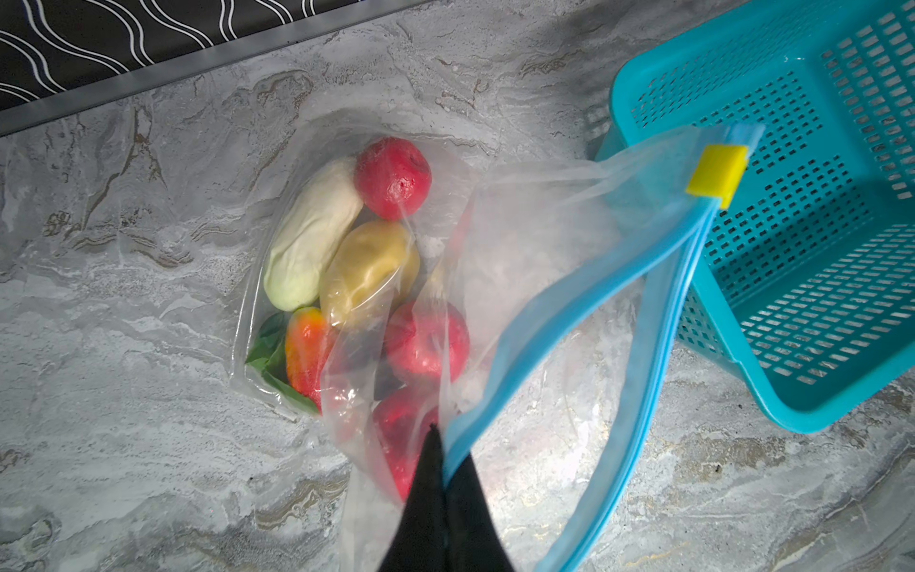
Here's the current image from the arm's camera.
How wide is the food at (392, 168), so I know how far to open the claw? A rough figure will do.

6 cm

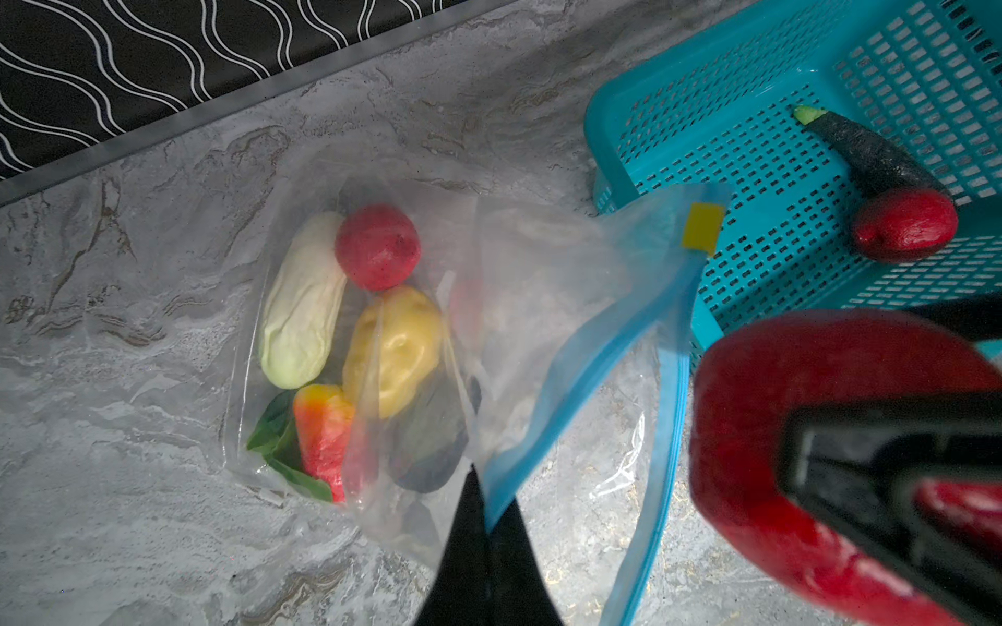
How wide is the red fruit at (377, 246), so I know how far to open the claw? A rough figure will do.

6 cm

